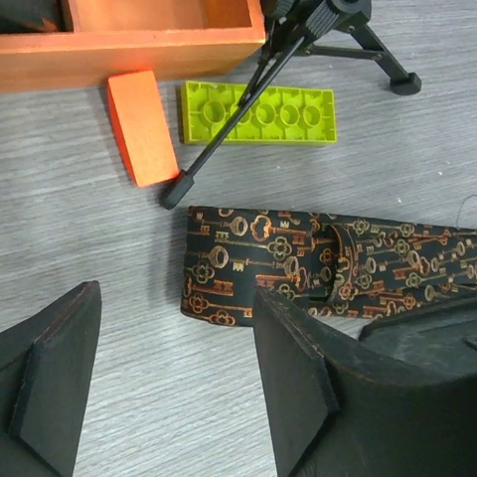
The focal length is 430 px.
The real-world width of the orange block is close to 0.026 m.
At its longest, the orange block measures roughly 0.055 m.
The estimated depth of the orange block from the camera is 0.213 m.
